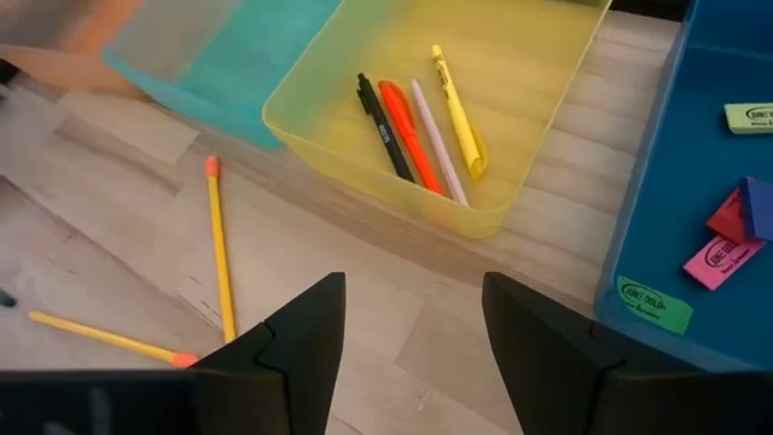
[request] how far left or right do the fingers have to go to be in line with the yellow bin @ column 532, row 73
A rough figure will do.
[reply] right: 112 millimetres
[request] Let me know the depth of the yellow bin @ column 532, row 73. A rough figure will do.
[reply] 327 millimetres
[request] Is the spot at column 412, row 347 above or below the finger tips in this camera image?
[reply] below
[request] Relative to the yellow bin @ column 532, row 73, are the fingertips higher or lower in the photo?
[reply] lower
